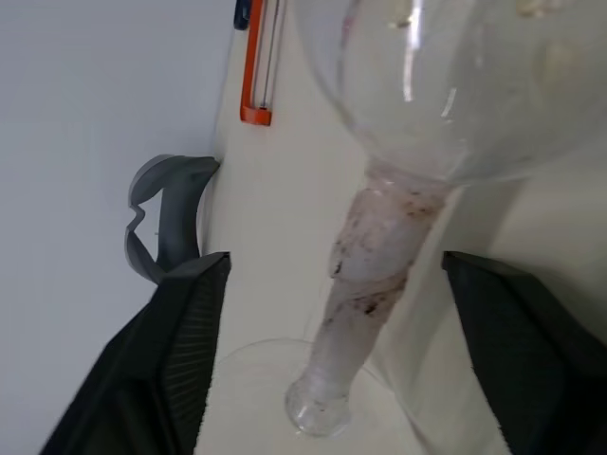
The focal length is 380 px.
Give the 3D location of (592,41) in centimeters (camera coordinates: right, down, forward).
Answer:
(5.8, -3.8, 7.3)

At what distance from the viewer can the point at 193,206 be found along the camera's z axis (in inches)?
18.09

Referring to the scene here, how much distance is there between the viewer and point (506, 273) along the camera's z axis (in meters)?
0.077

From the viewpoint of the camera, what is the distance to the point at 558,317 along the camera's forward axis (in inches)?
2.62

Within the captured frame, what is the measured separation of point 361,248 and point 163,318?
50mm

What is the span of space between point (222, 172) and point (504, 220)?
15.27 inches

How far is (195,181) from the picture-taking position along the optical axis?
1.435 feet

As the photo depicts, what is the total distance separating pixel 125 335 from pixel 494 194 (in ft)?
0.274

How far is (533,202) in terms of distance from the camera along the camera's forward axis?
0.273ft

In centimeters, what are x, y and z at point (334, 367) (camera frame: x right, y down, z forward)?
(1.0, 4.0, 11.0)

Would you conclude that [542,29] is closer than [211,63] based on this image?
Yes

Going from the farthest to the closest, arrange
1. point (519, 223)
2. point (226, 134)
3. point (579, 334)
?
1. point (226, 134)
2. point (519, 223)
3. point (579, 334)

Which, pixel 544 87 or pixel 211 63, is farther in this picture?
pixel 211 63

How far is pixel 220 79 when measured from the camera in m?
0.465

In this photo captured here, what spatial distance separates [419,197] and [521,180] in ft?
0.072

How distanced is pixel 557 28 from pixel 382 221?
0.054 meters

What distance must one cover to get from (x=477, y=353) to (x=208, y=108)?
0.467m

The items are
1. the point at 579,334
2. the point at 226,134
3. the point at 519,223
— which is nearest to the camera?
the point at 579,334

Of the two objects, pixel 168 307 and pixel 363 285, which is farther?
pixel 363 285

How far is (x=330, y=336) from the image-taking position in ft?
0.347

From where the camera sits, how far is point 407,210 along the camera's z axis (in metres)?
0.090

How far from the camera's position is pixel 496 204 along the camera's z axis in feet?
0.288

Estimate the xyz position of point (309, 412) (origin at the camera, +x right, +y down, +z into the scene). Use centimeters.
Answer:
(0.3, 6.2, 12.7)
